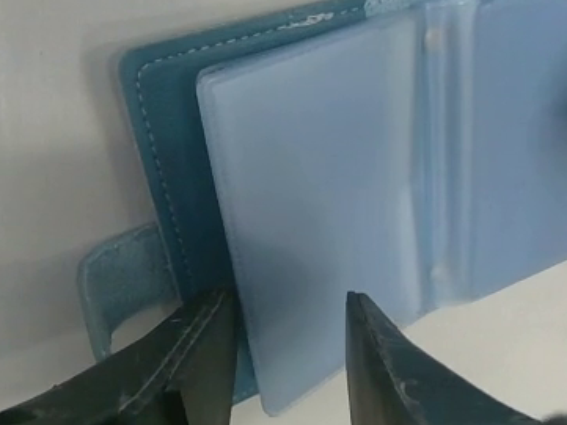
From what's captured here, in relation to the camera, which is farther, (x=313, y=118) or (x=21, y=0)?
(x=313, y=118)

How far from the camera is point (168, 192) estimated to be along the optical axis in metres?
0.136

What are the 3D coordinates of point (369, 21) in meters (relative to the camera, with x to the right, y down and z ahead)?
(0.020, -0.044, 0.142)

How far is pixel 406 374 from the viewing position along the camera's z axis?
0.293 feet

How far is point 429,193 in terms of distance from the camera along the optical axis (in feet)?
0.557

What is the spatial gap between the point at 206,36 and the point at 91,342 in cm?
7.9

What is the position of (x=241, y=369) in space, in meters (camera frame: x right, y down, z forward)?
(-0.011, 0.042, 0.164)

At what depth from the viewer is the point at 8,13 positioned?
0.118m

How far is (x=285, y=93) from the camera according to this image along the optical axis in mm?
134

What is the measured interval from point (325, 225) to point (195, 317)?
4.9 centimetres

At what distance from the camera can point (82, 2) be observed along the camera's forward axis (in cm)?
12.3

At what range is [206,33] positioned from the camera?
13.0cm

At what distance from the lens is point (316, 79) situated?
13.7cm

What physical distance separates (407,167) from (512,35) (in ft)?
0.147

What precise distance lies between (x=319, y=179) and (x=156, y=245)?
0.136 feet

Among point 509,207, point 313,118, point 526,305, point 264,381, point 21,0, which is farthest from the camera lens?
point 526,305

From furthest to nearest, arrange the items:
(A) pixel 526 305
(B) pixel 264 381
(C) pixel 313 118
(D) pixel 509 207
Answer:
(A) pixel 526 305, (D) pixel 509 207, (B) pixel 264 381, (C) pixel 313 118

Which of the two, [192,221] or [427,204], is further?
[427,204]

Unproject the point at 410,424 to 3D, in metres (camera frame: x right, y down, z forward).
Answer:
(0.015, 0.024, 0.069)

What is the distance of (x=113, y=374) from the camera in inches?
3.56

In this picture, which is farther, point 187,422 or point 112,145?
point 112,145

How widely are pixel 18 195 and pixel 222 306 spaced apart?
49 mm
